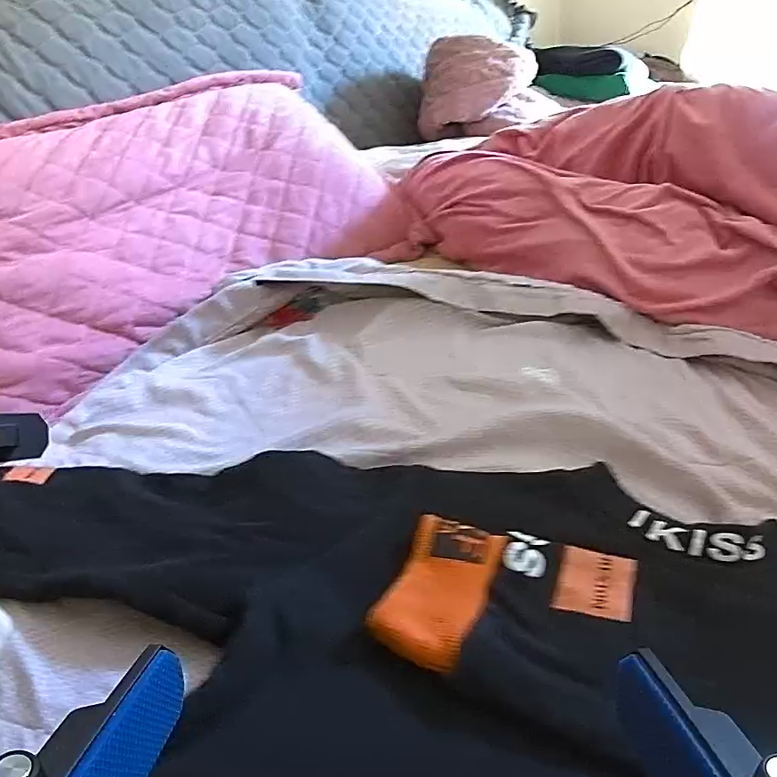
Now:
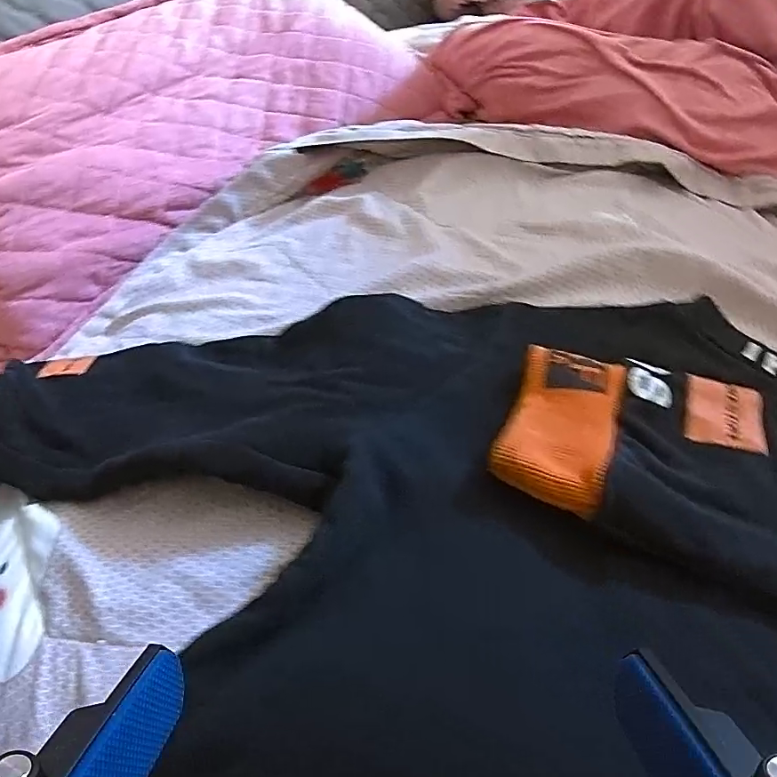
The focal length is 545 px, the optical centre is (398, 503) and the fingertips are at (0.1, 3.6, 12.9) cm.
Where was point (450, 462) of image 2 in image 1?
[334, 618]
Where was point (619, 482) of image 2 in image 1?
[472, 650]
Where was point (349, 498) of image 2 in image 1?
[246, 642]
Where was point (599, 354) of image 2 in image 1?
[486, 523]
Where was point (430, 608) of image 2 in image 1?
[299, 742]
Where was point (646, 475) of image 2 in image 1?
[500, 644]
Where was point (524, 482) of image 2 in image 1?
[393, 643]
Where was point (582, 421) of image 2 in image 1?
[455, 591]
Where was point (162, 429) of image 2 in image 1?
[101, 551]
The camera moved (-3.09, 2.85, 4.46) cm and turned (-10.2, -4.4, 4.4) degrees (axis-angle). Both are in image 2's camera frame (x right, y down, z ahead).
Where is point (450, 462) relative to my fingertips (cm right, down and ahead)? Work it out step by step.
Same point in image 1: (334, 618)
Lens distortion: small
With the camera's turn undone = (334, 618) rotated by (10.2, 4.4, -4.4) degrees = (382, 522)
Parallax in x = 382 - 450 = -68 px
Pixels from centre = 382 - 398 = -16 px
Depth = (focal length * move right - pixels from centre * move ahead) / parallax = (545 * (-3.09) - (-16) * 4.46) / (-68) = (-1684.05 - (-71.36)) / (-68) = -1612.69 / (-68) = 23.7 cm
Right of the camera = (x - centre x) * depth / focal length = (450 - 398) * 23.7 / 545 = 2.3 cm
Down from the camera = (y - centre y) * depth / focal length = (462 - 503) * 23.7 / 545 = -1.8 cm
From the fingertips = (right, down, depth) - fingertips = (2.3, -1.8, 23.7) - (0.1, 3.6, 12.9) = (2.2, -5.4, 10.8) cm
Between the fingers? no
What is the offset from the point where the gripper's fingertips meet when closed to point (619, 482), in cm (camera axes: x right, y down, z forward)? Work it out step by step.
Same point in image 1: (472, 650)
Lens distortion: too large to triangulate
Depth ≈ 20.2 cm
Right of the camera ≈ 8.7 cm
Down from the camera ≈ -0.8 cm
From the fingertips = (right, down, depth) - fingertips = (8.7, -0.8, 20.2) - (0.1, 3.6, 12.9) = (8.6, -4.4, 7.3) cm
Between the fingers? no
